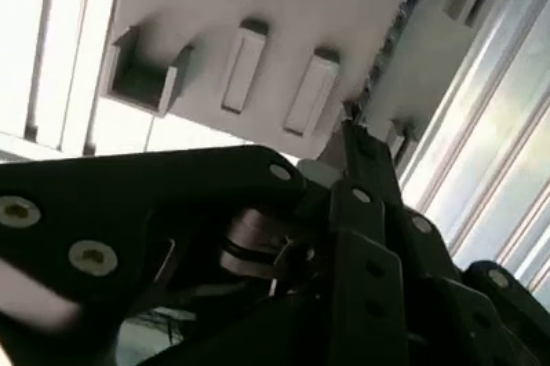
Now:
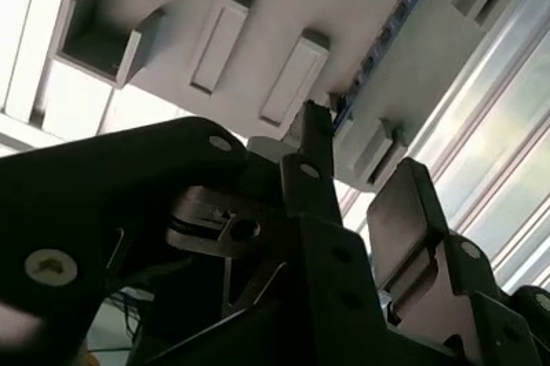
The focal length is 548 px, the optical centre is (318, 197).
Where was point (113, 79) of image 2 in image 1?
[155, 109]
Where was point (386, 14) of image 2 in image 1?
[386, 27]
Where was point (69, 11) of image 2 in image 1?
[115, 56]
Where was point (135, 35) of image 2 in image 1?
[172, 70]
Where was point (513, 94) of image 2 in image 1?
[510, 83]
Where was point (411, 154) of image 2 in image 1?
[423, 147]
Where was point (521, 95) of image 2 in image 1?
[518, 83]
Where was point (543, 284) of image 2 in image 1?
out of view
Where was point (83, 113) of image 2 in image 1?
[129, 143]
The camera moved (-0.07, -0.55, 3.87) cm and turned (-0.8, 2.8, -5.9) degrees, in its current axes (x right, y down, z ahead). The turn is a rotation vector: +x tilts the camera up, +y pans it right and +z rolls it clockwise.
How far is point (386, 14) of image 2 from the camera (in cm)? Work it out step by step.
In image 1: (386, 27)
Lens distortion: small
Corrected for the turn = (386, 27) rotated by (0.8, -2.8, 5.9) degrees = (377, 26)
Disparity in y = 26 - 14 = 12 px
Pixels from centre = 26 - 197 = -171 px
Depth = (focal length · move down - pixels from centre · move ahead) / disparity = (548 · (-0.55) - (-171) · 3.87) / 12 = (-301.4 - (-661.77)) / 12 = 360.37 / 12 = 30.0 cm
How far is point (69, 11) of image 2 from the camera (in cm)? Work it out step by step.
In image 1: (115, 56)
Lens distortion: small
Corrected for the turn = (115, 56) rotated by (0.8, -2.8, 5.9) degrees = (100, 23)
Disparity in x = 100 - 69 = 31 px
Pixels from centre = 100 - 318 = -218 px
Depth = (focal length · move right - pixels from centre · move ahead) / disparity = (548 · (-0.07) - (-218) · 3.87) / 31 = (-38.36 - (-843.66)) / 31 = 805.3 / 31 = 26.0 cm
